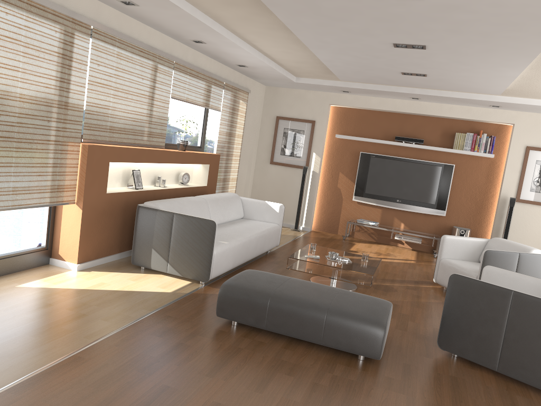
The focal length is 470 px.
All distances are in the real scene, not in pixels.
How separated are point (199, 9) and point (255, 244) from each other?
265 centimetres

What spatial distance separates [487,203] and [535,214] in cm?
72

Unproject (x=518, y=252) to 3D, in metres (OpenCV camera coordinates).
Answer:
(2.72, 0.55, 5.14)

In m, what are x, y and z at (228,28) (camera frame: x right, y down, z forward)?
(-0.45, -1.85, 4.99)

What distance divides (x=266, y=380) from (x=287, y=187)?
19.5 ft

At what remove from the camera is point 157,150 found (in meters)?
5.42

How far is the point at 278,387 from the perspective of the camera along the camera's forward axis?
2.82 m

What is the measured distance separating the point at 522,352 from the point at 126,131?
410 cm

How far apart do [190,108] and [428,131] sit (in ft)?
13.4

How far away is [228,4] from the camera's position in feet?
13.5

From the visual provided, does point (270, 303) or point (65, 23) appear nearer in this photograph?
point (270, 303)

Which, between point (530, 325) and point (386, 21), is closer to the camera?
point (530, 325)

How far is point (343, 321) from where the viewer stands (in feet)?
10.9

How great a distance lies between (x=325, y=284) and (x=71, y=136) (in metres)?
2.99

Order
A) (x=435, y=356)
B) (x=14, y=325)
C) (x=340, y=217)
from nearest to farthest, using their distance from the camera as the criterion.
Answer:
(x=14, y=325) → (x=435, y=356) → (x=340, y=217)

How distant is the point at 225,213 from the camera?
6048 millimetres

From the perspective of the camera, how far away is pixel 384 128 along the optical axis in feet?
27.1

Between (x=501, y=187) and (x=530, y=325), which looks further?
(x=501, y=187)

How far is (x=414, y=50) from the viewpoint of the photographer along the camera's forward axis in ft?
14.6

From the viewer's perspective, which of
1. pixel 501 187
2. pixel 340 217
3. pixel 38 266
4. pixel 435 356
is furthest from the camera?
pixel 340 217

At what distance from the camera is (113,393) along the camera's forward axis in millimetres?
2517

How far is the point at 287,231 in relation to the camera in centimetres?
820

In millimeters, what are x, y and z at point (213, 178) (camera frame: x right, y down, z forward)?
(-847, -366, 6986)
